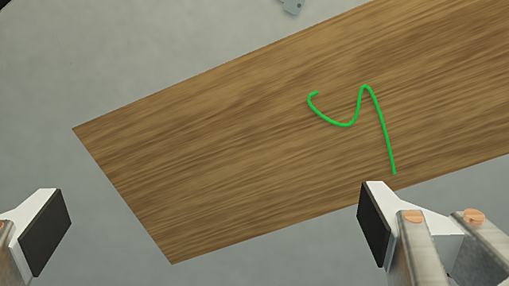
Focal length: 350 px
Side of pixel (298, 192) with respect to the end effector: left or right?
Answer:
From what I can see, right.
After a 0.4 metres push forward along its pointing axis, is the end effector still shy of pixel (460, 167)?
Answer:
No
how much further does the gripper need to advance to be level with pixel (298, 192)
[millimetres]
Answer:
269 millimetres in the pointing direction.
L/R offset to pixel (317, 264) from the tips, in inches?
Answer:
4.3 inches right to line up with pixel (317, 264).
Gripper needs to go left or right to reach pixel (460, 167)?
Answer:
Right, as far as I can tell.
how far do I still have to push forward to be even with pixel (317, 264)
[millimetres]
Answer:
About 268 millimetres.
